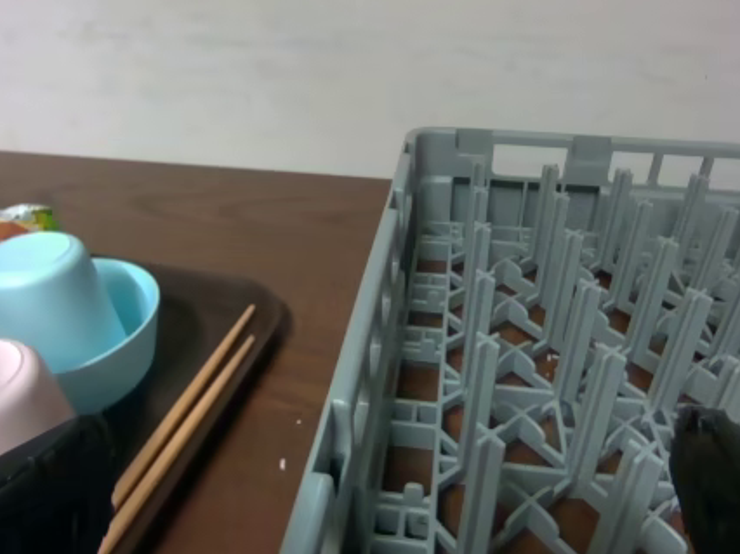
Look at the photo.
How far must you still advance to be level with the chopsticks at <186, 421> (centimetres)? 16.9 centimetres
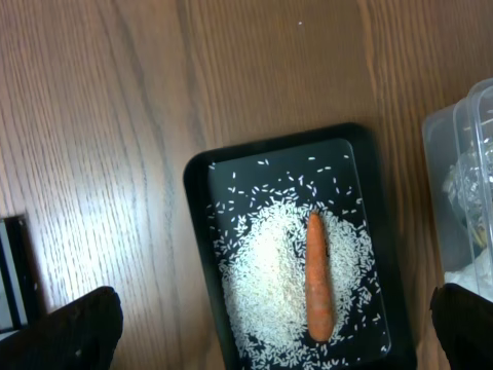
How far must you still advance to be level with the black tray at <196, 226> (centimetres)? 21.8 centimetres
